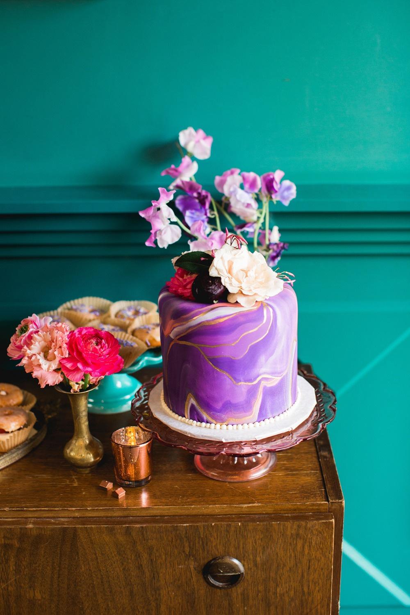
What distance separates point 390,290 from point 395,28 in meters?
0.60

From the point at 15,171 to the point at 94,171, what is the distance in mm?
195

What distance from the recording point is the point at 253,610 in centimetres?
86

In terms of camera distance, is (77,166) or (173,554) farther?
(77,166)

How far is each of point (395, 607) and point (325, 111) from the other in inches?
53.4

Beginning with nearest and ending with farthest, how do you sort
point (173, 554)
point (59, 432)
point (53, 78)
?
point (173, 554) → point (59, 432) → point (53, 78)

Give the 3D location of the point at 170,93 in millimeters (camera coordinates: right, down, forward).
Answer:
(-80, -499, 1230)

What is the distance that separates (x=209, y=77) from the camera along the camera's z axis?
4.01ft

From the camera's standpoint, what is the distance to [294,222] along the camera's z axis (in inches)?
49.8

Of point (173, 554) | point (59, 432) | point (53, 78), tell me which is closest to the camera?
point (173, 554)

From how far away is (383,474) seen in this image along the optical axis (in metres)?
1.43

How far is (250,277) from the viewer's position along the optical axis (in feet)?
2.47

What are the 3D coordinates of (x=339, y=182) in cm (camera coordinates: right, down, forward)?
(32, -30, 126)

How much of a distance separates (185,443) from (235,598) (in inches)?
11.3

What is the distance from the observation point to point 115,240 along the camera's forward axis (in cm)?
129

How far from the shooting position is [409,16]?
119 cm

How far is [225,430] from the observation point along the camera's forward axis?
31.9 inches

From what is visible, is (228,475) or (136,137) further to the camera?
(136,137)

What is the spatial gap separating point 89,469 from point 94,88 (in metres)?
0.86

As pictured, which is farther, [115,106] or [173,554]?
[115,106]

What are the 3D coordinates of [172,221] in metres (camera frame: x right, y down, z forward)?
(-0.08, -0.20, 1.25)

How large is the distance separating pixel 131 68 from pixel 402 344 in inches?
37.1

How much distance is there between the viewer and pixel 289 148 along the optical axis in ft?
4.10
